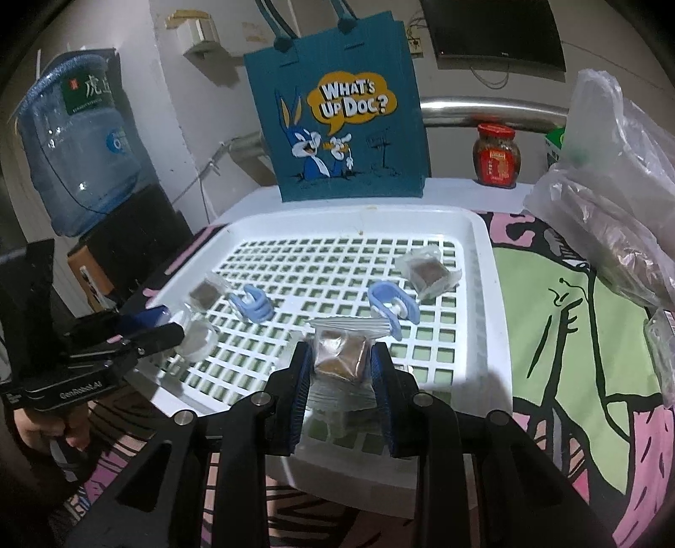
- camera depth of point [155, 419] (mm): 159
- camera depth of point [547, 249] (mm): 208
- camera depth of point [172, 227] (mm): 502
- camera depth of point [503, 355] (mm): 114
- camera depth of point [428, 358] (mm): 152
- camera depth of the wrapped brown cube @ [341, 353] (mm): 111
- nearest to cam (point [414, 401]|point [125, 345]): point [414, 401]
